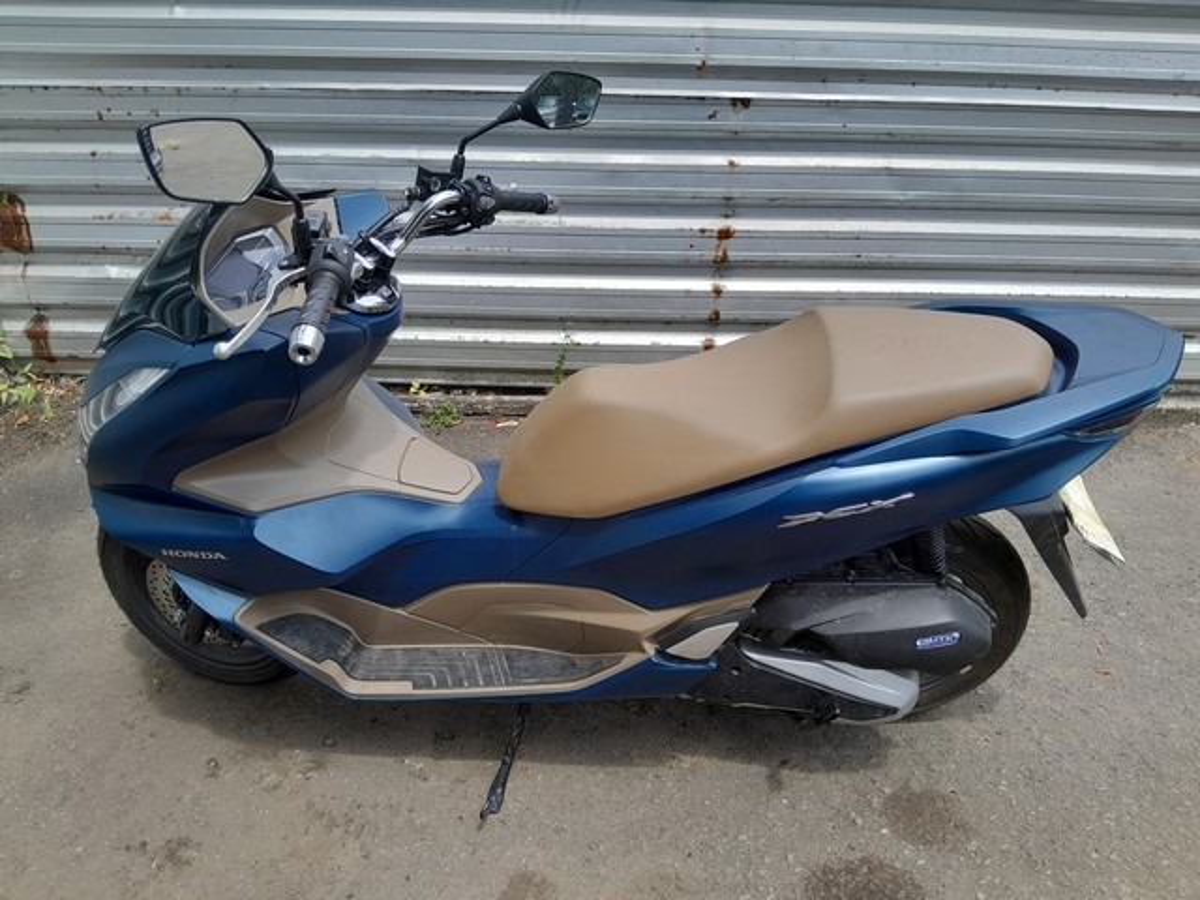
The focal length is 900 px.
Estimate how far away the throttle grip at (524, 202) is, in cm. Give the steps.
Edge pixels: (496, 200), (559, 205)
True size ≈ 10.7 cm
Size in pixels = √((559 − 496)² + (205 − 200)²) = 63 px
Depth = focal length × true size ÷ size in pixels = 900 × 10.7 ÷ 63 = 152.9 cm
